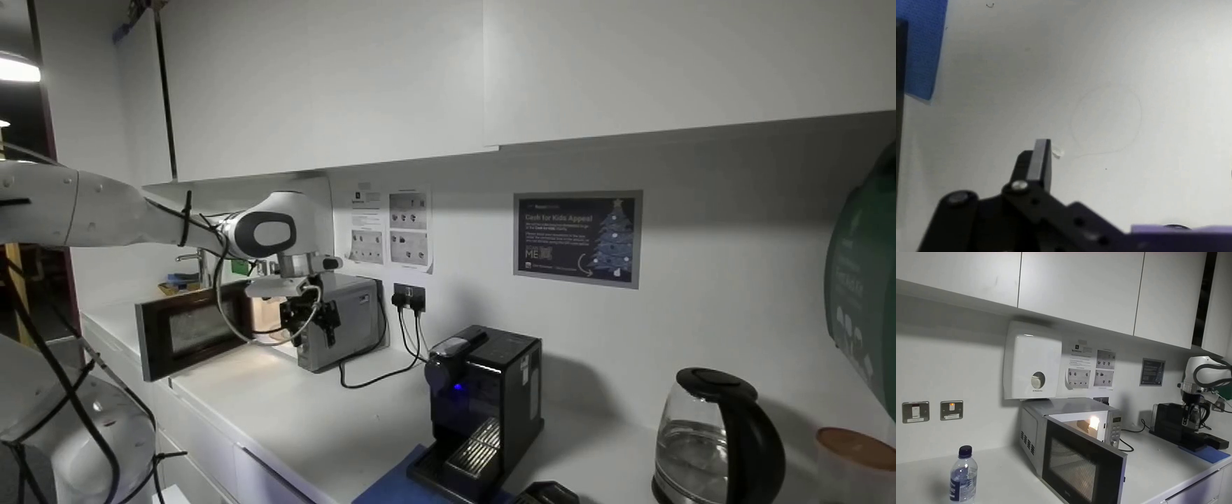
> In this image, is the blue cloth @ (927,23) over 80 cm away from the camera?
No
> Check the photo: how much farther is the spot at pixel (917,146) than the spot at pixel (996,36)? I need it in centimeters. Just the number.
7.5
> the camera and the spot at pixel (1046,219) more than 20 cm apart?
No
> whats closer to the camera the spot at pixel (1105,184) or the spot at pixel (930,7)
spot at pixel (930,7)
> What's the z-distance of the spot at pixel (1116,39) from the camera? I need it in centimeters. Just the number.
36.1
> What's the range from the camera to the spot at pixel (1093,51)? I need it in centimeters. Just the number.
37.0
